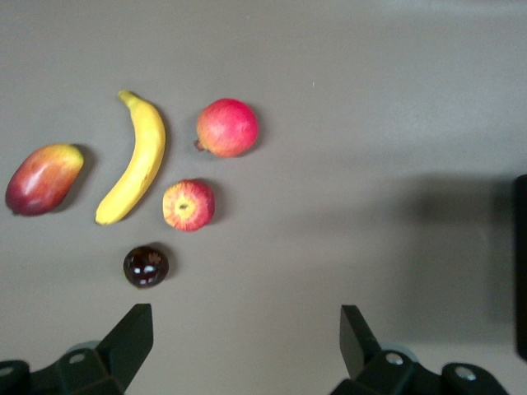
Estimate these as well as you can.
Q: What does the dark fruit measure across in inches?
A: 2.2
Q: Give me the range from the camera to the dark fruit. Use inches.
A: 17.0
